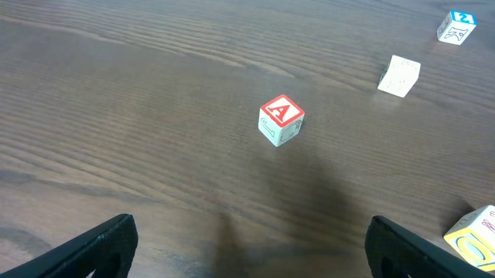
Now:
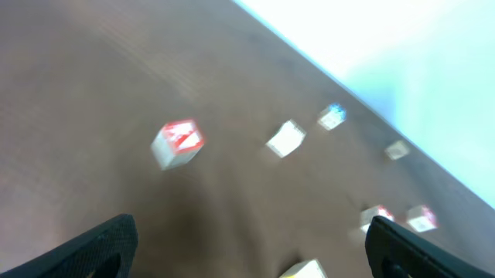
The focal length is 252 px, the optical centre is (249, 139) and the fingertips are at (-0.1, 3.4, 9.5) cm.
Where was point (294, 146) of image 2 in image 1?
[413, 78]
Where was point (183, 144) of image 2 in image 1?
[286, 115]
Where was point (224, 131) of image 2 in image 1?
[324, 91]
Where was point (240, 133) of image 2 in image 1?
[343, 88]
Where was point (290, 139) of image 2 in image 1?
[405, 73]
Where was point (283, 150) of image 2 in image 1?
[401, 90]
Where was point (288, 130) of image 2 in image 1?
[398, 65]
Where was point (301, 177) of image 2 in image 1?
[436, 113]
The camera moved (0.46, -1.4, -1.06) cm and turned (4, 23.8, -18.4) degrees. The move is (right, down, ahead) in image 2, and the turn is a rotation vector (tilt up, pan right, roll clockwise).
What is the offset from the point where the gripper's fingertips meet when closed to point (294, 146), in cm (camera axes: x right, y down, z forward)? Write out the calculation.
Same point in image 1: (413, 78)
Lens distortion: small
Corrected for the turn = (413, 78) rotated by (-4, -23.8, 18.4) degrees = (297, 135)
Shift in y = 135 - 146 = -11 px
Pixels from centre = 135 - 139 = -4 px
Depth = (focal length × move down - pixels from centre × move ahead) / shift = (252 × (-1.4) - (-4) × (-1.06)) / (-11) = (-352.8 - 4.24) / (-11) = -357.04 / (-11) = 32.5 cm
Right of the camera = (x - centre x) × depth / focal length = (294 - 249) × 32.5 / 252 = 5.8 cm
Down from the camera = (y - centre y) × depth / focal length = (146 - 139) × 32.5 / 252 = 0.9 cm
Offset = (right, down, depth) - fingertips = (5.8, 0.9, 32.5) - (-0.1, 3.4, 9.5) = (5.9, -2.5, 23.0) cm
If I closed now, would that point be between the fingertips? no
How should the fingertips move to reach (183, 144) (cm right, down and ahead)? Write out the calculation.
Same point in image 1: (286, 115)
Lens distortion: small
Corrected for the turn = (286, 115) rotated by (-4, -23.8, 18.4) degrees = (184, 128)
Shift in y = 128 - 144 = -16 px
Pixels from centre = 128 - 139 = -11 px
Depth = (focal length × move down - pixels from centre × move ahead) / shift = (252 × (-1.4) - (-11) × (-1.06)) / (-16) = (-352.8 - 11.66) / (-16) = -364.46 / (-16) = 22.8 cm
Right of the camera = (x - centre x) × depth / focal length = (183 - 249) × 22.8 / 252 = -6.0 cm
Down from the camera = (y - centre y) × depth / focal length = (144 - 139) × 22.8 / 252 = 0.5 cm
Offset = (right, down, depth) - fingertips = (-6.0, 0.5, 22.8) - (-0.1, 3.4, 9.5) = (-5.9, -2.9, 13.3) cm
If I closed now, would that point be between the fingertips? no
